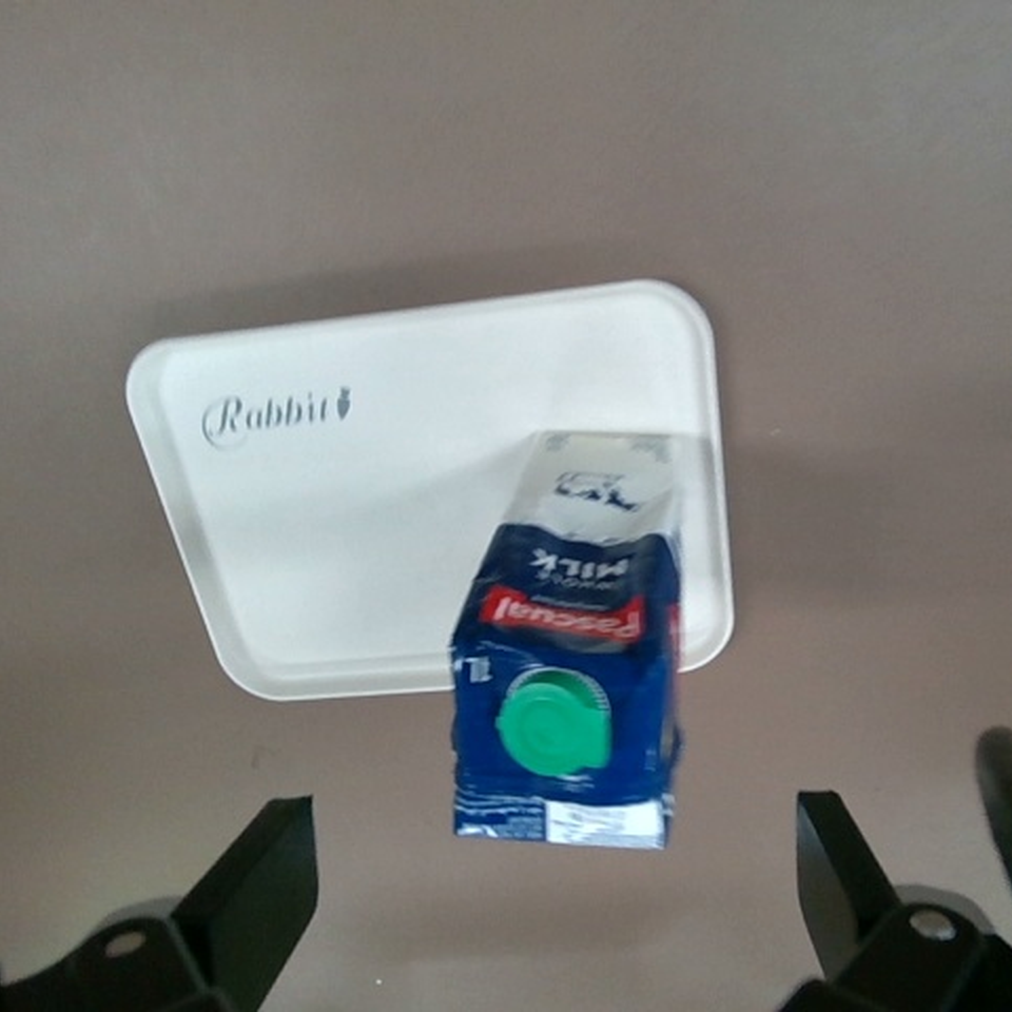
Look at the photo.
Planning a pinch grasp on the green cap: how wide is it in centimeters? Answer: From the image, the width of the green cap is estimated at 3.5 centimetres.
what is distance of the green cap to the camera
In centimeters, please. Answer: In camera coordinates, the green cap has a depth of 24.8 centimetres.
